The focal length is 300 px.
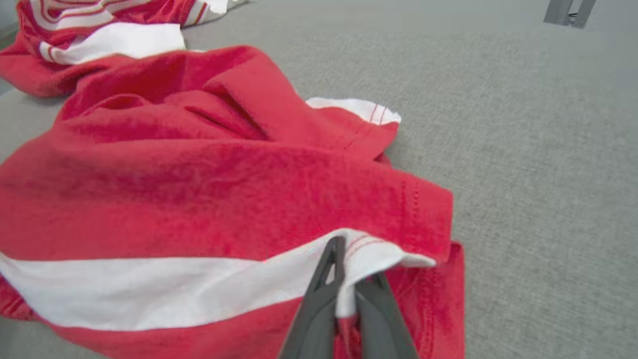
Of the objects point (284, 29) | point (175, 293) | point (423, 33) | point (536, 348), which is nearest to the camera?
point (536, 348)

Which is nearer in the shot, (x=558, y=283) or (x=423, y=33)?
(x=558, y=283)

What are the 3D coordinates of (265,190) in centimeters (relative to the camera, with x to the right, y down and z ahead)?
(-2.2, 0.5, 12.9)

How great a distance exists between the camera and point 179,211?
141mm

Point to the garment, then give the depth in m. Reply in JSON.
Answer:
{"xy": [198, 205], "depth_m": 0.138}

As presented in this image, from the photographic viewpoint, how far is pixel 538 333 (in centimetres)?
10.2

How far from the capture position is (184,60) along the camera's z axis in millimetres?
212

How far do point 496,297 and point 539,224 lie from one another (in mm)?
45

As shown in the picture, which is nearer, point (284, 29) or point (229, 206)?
point (229, 206)

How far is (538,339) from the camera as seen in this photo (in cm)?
10.1

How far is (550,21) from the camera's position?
1.685 feet

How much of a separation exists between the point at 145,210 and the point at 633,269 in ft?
0.716

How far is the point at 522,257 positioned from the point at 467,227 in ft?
0.088

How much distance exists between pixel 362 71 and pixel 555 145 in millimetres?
150

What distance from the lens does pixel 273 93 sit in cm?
17.6

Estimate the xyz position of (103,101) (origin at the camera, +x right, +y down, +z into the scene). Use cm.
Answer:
(-13.8, -5.0, 20.8)

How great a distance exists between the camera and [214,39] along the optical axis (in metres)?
0.363

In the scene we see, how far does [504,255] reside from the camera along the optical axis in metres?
0.125
